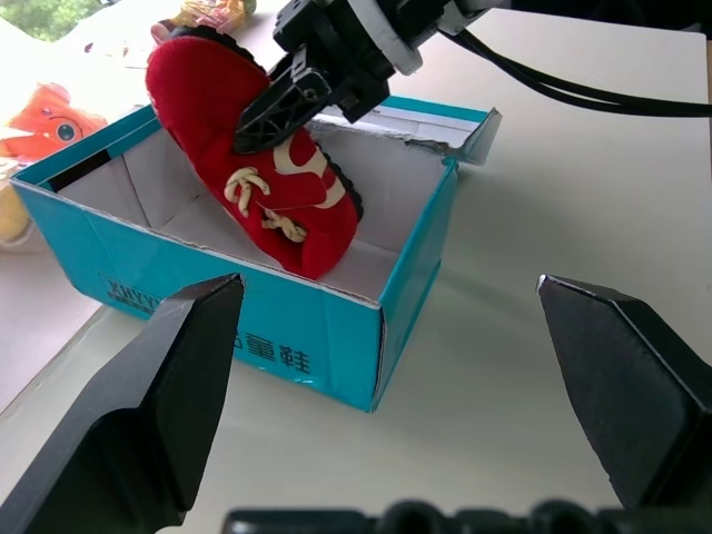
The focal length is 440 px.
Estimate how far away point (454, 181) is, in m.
0.25
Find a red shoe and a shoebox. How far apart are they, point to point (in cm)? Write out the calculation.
Red shoe: pixel (295, 205), depth ≈ 25.8 cm
Shoebox: pixel (131, 225), depth ≈ 20.3 cm
Offset in the image plane ≈ 7.1 cm
Depth offset = 25.8 − 20.3 = 5.5 cm
Straight-line distance = √(offset in the image plane² + depth offset²) = √(7.1² + 5.5²) = 9.0 cm
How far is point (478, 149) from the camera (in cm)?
30.4
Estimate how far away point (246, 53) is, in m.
0.24
